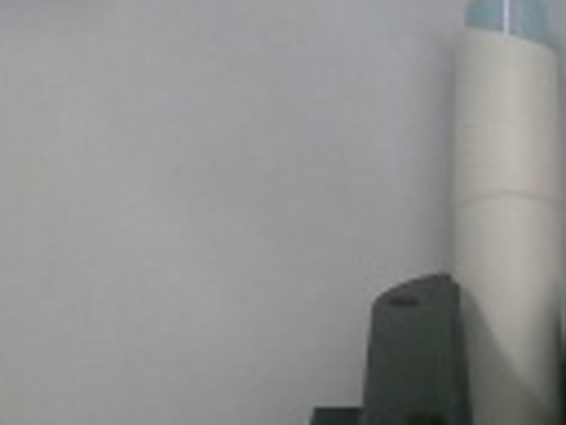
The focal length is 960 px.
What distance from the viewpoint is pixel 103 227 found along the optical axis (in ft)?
0.408

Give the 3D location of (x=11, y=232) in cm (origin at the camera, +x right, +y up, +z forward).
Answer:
(-3.3, -0.3, 12.5)

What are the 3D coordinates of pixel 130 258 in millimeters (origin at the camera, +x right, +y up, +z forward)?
(-18, -6, 122)

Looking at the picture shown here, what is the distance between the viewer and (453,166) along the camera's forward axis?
115 mm

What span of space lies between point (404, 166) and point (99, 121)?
0.040m

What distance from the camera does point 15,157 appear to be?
129 millimetres

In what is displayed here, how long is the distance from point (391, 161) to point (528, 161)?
0.027 meters

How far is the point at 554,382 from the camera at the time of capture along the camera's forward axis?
8.7 centimetres

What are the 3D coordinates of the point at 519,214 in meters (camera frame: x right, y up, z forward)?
(0.023, 0.000, 0.092)

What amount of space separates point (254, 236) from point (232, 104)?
19 millimetres

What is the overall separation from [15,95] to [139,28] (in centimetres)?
1.8

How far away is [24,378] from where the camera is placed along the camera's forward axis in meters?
0.118

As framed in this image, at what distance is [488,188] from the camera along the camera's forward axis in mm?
96

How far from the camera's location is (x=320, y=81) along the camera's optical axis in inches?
5.08

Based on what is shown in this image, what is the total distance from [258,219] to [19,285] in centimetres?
3.0

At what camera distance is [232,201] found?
12.4cm

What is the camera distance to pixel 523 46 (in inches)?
4.54
